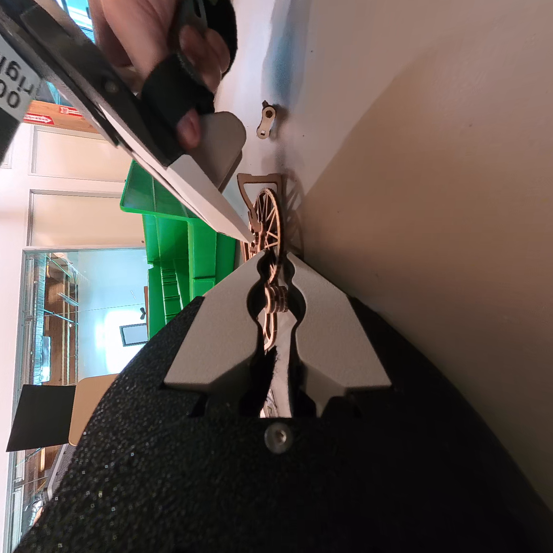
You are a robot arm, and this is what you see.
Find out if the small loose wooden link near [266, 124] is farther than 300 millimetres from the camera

No.

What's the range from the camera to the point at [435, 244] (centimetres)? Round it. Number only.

7

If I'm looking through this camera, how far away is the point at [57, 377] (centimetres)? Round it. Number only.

317

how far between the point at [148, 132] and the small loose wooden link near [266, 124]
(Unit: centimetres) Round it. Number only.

8

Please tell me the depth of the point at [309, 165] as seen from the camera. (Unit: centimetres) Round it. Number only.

13

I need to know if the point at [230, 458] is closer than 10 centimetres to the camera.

Yes.

